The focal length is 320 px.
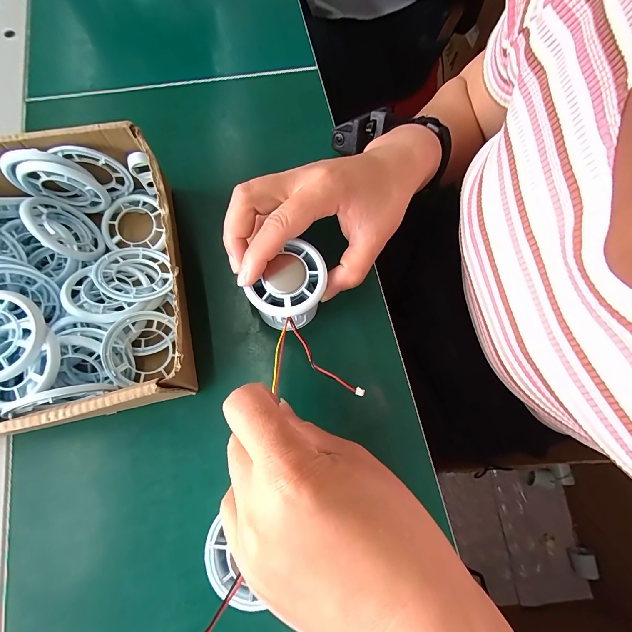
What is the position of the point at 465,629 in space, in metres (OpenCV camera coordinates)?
(0.055, 0.116, 0.117)

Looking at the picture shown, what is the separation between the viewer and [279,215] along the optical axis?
20.1cm

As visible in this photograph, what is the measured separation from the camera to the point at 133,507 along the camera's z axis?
22.4 cm

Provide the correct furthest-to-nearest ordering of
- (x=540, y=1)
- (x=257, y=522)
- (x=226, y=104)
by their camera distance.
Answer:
1. (x=226, y=104)
2. (x=540, y=1)
3. (x=257, y=522)

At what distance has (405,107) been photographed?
2.610 feet

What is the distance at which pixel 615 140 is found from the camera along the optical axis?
0.523ft

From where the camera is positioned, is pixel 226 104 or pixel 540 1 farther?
pixel 226 104

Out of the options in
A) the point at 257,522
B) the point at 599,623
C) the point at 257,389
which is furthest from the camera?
the point at 599,623

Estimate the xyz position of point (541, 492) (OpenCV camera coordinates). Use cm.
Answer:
(61.0, 48.0, 87.0)

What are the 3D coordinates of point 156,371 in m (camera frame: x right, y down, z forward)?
(-0.118, 0.042, 0.236)

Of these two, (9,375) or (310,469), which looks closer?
(310,469)

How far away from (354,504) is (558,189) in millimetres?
203

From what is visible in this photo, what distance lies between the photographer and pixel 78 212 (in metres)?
0.266

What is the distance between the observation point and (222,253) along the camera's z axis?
0.285 m

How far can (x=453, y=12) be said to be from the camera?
0.565 m

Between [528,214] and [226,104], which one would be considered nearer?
[528,214]

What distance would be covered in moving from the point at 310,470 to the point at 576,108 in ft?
0.744

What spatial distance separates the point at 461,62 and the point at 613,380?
1.315m

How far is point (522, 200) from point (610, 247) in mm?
70

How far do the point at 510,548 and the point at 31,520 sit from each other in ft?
3.297

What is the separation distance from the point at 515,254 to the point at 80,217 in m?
0.336

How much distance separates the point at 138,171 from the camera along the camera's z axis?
0.829 feet

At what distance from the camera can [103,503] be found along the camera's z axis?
0.734 feet
